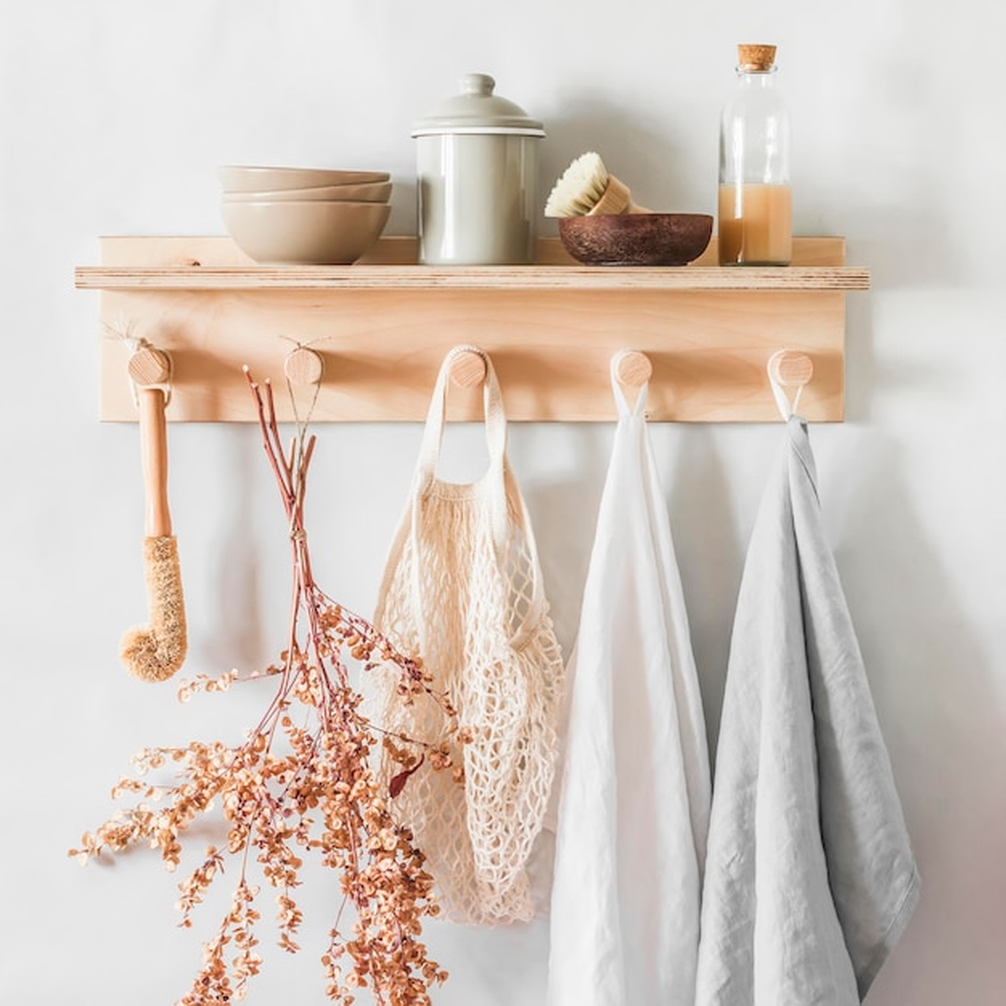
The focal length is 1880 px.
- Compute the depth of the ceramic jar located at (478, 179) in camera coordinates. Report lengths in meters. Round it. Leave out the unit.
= 1.55
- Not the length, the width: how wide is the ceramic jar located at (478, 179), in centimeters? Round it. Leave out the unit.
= 10
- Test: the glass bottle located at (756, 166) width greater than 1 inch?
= yep
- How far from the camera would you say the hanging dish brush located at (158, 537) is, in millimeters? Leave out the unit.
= 1619
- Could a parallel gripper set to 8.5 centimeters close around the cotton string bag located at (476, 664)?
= nope
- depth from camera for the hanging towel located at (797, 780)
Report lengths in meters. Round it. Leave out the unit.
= 1.55
